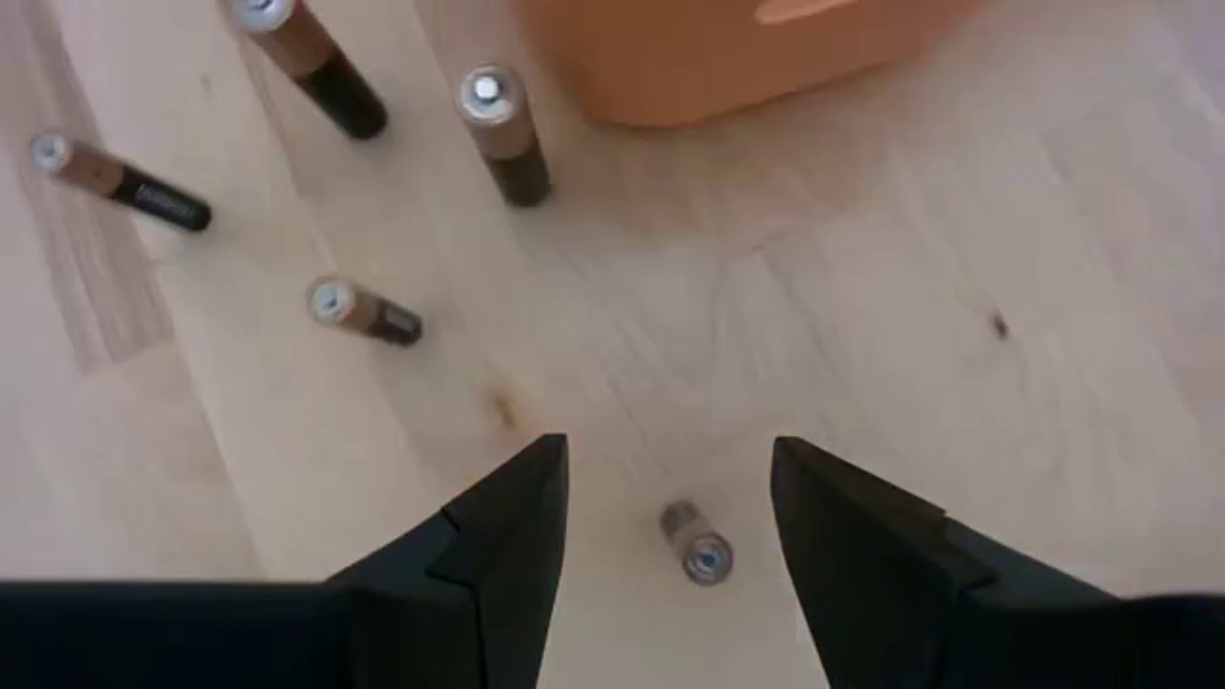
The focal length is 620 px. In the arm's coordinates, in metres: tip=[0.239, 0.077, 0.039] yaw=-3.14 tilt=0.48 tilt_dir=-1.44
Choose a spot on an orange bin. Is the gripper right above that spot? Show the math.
Orange bin: at (665, 64)
Spot straight below the gripper: (671, 443)
Gap right in the picture ≈ -0.002 m
Gap up in the picture ≈ 0.078 m
Picture right, in the arm's axes = (cos(yaw), sin(yaw)) = (cos(-3.14), sin(-3.14)) = (-1.000, -0.002)
Picture up, in the arm's axes = (-sin(yaw), cos(yaw)) = (0.002, -1.000)
Move = gap right × picture right + gap up × picture up = -0.002 × (-1.000, -0.002) + 0.078 × (0.002, -1.000) = (0.002, -0.078) m
New position = tip + move = (0.239, 0.077) + (0.002, -0.078) = (0.241, -0.001) m
Distance to move = √(0.002² + (-0.078)²) = 0.078 m
Lined up (within 0.02 m)? 0.078 ≥ 0.02, so no
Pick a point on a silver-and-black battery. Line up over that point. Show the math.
Silver-and-black battery: at (699, 546)
Spot straight below the gripper: (671, 443)
Gap right in the picture ≈ 0.007 m
Gap up in the picture ≈ -0.026 m
Picture right, in the arm's axes = (cos(yaw), sin(yaw)) = (cos(-3.14), sin(-3.14)) = (-1.000, -0.002)
Picture up, in the arm's axes = (-sin(yaw), cos(yaw)) = (0.002, -1.000)
Move = gap right × picture right + gap up × picture up = 0.007 × (-1.000, -0.002) + (-0.026) × (0.002, -1.000) = (-0.007, 0.026) m
New position = tip + move = (0.239, 0.077) + (-0.007, 0.026) = (0.232, 0.103) m
Distance to move = √((-0.007)² + 0.026²) = 0.027 m
Lined up already (within 0.02 m)? 0.027 ≥ 0.02, so no
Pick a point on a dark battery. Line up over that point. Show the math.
Dark battery: at (490, 102)
Spot straight below the gripper: (671, 443)
Gap right in the picture ≈ -0.035 m
Gap up in the picture ≈ 0.065 m
Picture right, in the arm's axes = (cos(yaw), sin(yaw)) = (cos(-3.14), sin(-3.14)) = (-1.000, -0.002)
Picture up, in the arm's axes = (-sin(yaw), cos(yaw)) = (0.002, -1.000)
Move = gap right × picture right + gap up × picture up = -0.035 × (-1.000, -0.002) + 0.065 × (0.002, -1.000) = (0.035, -0.065) m
New position = tip + move = (0.239, 0.077) + (0.035, -0.065) = (0.274, 0.012) m
Distance to move = √(0.035² + (-0.065)²) = 0.074 m
Lined up already (within 0.02 m)? 0.074 ≥ 0.02, so no
